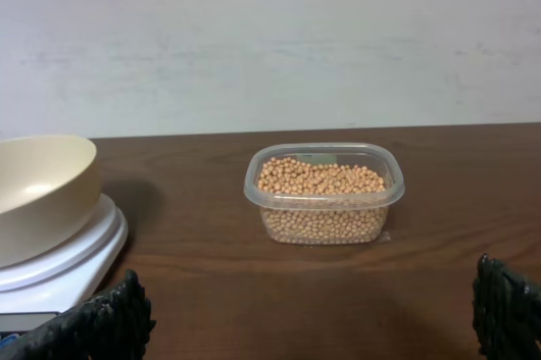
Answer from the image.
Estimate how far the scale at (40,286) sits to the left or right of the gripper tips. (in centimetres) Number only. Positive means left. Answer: 22.8
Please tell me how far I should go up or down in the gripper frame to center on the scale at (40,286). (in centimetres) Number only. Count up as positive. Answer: -12.9
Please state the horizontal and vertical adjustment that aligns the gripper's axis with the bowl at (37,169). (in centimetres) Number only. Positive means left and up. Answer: (29.9, -6.9)
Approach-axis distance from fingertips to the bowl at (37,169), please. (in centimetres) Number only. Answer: 26.8
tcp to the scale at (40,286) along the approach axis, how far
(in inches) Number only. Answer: 5.8
